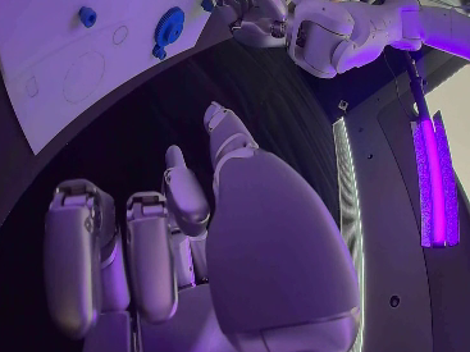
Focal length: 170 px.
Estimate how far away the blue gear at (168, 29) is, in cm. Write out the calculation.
Actual span ≈ 8.0 cm
Edges: (155, 56), (180, 7)
Span in pixels = √((180 - 155)² + (56 - 7)²) = 55 px
Depth = focal length · actual span / span in pixels = 170 · 8.0 / 55 = 24.7 cm
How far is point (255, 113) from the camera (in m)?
0.981
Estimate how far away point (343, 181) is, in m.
1.637
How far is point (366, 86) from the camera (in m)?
2.013
